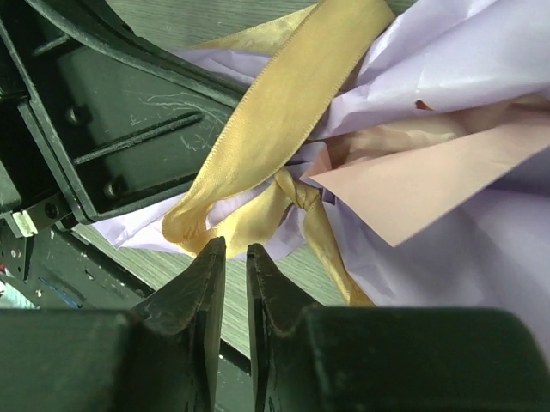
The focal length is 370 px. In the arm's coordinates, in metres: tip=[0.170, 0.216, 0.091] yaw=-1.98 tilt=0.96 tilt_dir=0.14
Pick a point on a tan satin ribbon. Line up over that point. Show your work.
Tan satin ribbon: pixel (294, 89)
Going straight down, the gripper lands at: (235, 248)
Gap right in the image ≈ 0.028 m
Gap up in the image ≈ 0.058 m
Image right, in the arm's axes = (cos(yaw), sin(yaw)) = (cos(-1.98), sin(-1.98)) = (-0.398, -0.917)
Image up, in the arm's axes = (-sin(yaw), cos(yaw)) = (0.917, -0.398)
Move = gap right · image right + gap up · image up = 0.028 · (-0.398, -0.917) + 0.058 · (0.917, -0.398) = (0.042, -0.049) m
Goal = tip + move = (0.170, 0.216) + (0.042, -0.049) = (0.212, 0.167) m
Distance to move = √(0.042² + (-0.049)²) = 0.065 m
Lined up before moving (within 0.02 m)? 0.065 ≥ 0.02, so no
